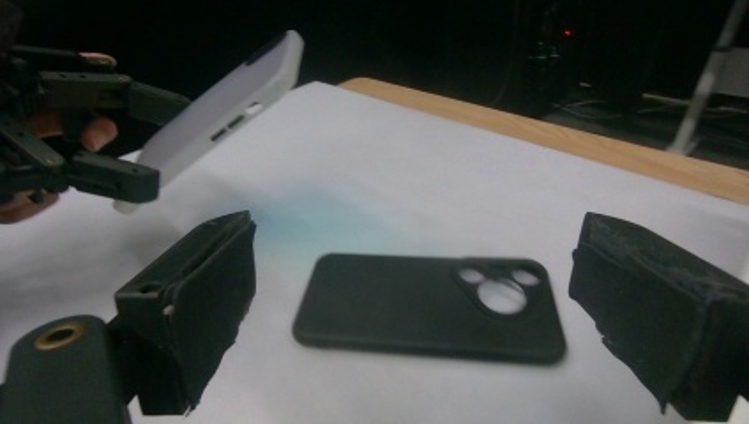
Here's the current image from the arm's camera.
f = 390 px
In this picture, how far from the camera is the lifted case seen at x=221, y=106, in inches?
Around 8.2 inches.
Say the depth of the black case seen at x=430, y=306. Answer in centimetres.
Close to 24.4 centimetres.
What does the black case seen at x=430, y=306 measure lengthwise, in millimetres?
It comes to about 161 millimetres.
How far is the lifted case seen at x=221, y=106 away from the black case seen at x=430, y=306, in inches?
Looks like 6.7 inches.
